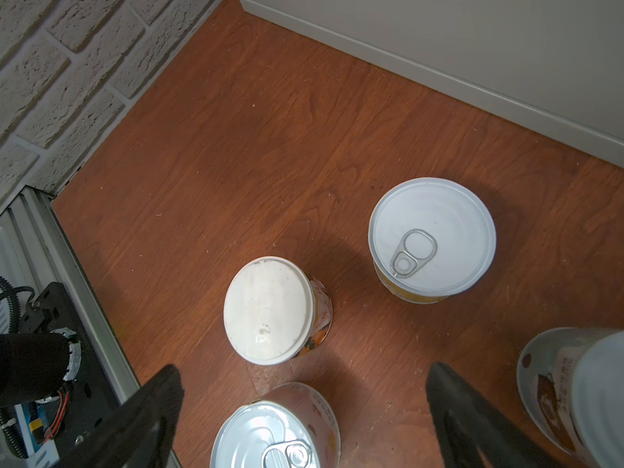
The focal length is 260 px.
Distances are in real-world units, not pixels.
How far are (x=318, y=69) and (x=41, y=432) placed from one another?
0.50 meters

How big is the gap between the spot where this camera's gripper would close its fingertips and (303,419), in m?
0.10

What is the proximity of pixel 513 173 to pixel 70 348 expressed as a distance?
47.0 cm

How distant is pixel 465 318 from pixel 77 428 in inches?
15.08

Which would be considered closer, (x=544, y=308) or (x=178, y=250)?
(x=544, y=308)

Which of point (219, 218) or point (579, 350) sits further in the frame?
point (219, 218)

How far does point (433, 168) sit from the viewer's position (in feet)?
0.81

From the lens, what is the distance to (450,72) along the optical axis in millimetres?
242

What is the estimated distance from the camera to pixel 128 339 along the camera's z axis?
0.950ft

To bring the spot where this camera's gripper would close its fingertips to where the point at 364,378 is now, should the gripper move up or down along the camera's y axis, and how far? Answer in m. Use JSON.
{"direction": "down", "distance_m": 0.061}

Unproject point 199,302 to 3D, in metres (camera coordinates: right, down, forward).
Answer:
(-0.120, 0.068, 0.277)

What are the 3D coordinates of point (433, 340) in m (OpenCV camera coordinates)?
(0.094, 0.078, 0.210)

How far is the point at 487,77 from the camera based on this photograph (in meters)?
0.22

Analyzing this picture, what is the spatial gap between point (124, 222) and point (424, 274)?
14.41 inches

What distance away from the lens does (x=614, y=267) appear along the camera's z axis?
0.633ft

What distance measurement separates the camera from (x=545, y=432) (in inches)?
6.76

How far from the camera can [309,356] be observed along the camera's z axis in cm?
23.2

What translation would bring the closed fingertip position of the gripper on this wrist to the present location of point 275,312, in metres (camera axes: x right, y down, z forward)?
(-0.020, 0.000, 0.078)

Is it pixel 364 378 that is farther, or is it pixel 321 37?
pixel 321 37

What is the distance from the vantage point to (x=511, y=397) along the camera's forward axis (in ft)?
0.62

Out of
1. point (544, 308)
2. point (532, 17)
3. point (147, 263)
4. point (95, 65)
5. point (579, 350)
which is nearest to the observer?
point (579, 350)

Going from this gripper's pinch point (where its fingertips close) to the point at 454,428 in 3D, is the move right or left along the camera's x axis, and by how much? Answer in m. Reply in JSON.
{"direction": "right", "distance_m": 0.048}

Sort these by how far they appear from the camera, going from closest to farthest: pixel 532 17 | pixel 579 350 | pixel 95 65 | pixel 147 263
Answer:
pixel 579 350, pixel 532 17, pixel 147 263, pixel 95 65

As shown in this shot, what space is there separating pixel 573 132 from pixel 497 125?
5.1 centimetres

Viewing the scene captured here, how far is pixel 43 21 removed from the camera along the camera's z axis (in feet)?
1.12

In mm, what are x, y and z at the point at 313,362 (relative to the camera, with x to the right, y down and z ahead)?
(0, 104, 230)

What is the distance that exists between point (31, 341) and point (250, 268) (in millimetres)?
261
